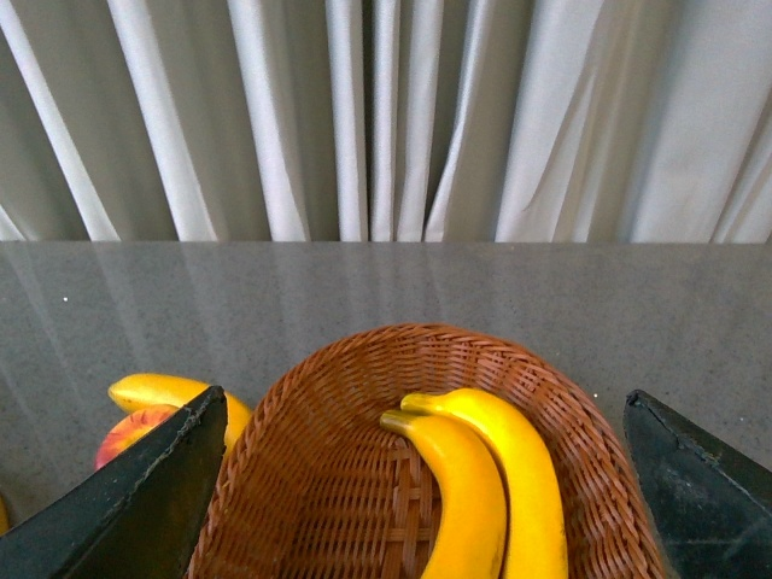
how far left right up down to get on the red apple @ (146,419)
[cm] Tell me briefly.
Roughly 18.2 cm to the left and 18.1 cm down.

With 26 cm more along my pointing direction, would I still be short of the red apple @ (146,419)? Write 1 for yes and 0 for no.
0

